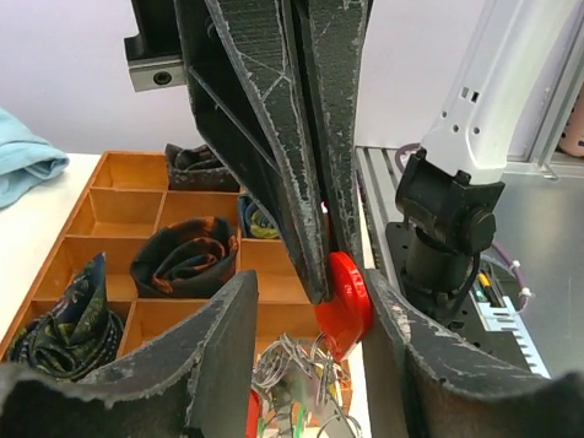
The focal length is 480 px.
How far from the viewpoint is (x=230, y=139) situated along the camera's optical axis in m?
0.158

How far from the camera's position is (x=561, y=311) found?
1.588ft

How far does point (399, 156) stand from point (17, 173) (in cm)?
51.9

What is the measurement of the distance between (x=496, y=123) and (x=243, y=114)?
0.977 ft

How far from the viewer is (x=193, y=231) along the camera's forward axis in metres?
0.452

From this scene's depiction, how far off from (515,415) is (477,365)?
0.035 m

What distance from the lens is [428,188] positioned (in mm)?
417

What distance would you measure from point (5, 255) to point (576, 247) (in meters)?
0.654

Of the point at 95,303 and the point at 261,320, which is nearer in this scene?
the point at 95,303

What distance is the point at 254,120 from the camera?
0.137 m

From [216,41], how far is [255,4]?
36mm

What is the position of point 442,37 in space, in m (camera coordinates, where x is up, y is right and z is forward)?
(0.253, 0.210, 0.654)

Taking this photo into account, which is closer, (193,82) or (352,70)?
(352,70)

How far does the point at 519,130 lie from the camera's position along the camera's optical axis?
2.412 feet

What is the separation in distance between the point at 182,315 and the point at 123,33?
1.403 ft

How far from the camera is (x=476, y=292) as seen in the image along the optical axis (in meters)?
0.502

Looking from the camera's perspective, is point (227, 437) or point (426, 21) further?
point (426, 21)

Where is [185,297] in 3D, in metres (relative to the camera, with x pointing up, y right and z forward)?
(-0.066, -0.089, 0.409)

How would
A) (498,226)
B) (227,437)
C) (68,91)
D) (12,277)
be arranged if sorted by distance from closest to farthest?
1. (227,437)
2. (12,277)
3. (498,226)
4. (68,91)

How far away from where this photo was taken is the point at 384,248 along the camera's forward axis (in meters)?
0.550

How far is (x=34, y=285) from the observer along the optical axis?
1.343 ft

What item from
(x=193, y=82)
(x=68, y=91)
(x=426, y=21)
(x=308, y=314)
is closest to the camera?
(x=193, y=82)

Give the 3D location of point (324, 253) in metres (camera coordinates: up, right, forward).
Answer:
(-0.009, 0.009, 0.124)
